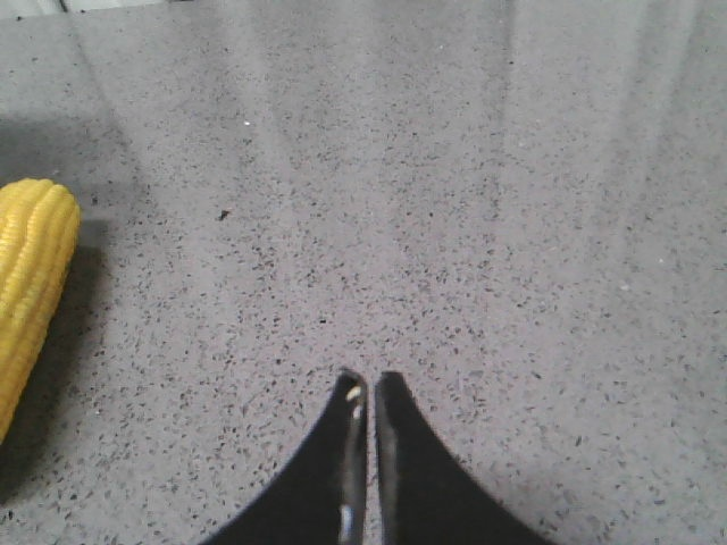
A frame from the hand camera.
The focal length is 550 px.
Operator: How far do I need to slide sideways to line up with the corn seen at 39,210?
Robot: Left by 148 mm.
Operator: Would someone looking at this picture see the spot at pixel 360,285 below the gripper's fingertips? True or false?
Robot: False.
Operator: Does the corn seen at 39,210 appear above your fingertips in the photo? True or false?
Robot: True.
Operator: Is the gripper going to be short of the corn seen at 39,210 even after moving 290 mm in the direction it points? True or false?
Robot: False.
